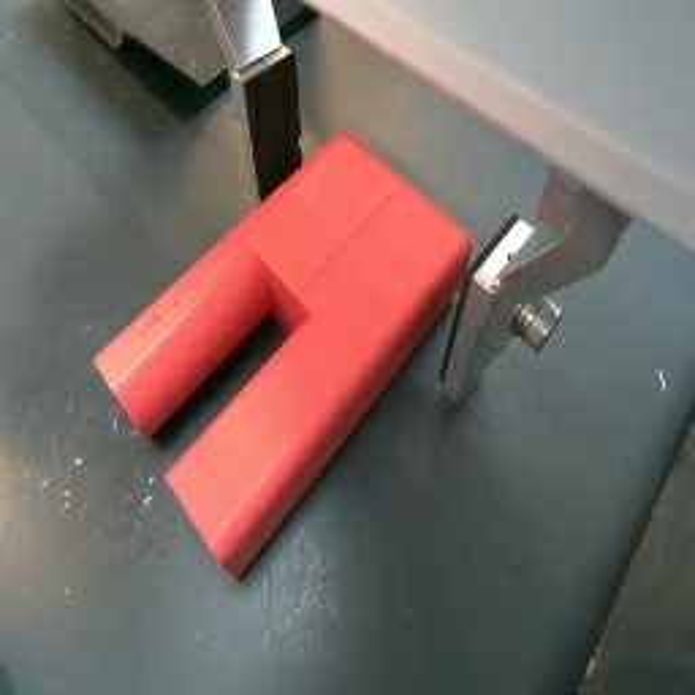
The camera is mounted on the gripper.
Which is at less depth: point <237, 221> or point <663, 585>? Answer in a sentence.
That would be point <663, 585>.
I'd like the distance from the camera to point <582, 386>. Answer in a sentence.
Point <582, 386> sits about 13.7 cm away.
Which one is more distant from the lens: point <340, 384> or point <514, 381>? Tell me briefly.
Farther: point <514, 381>
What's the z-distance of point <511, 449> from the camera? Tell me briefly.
About 12.9 cm from the camera.
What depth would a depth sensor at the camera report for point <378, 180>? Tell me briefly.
Somewhere near 14.0 cm.
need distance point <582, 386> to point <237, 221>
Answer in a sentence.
My estimate is 13.1 cm.
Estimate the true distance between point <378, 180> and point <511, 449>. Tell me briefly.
Approximately 7.7 cm.
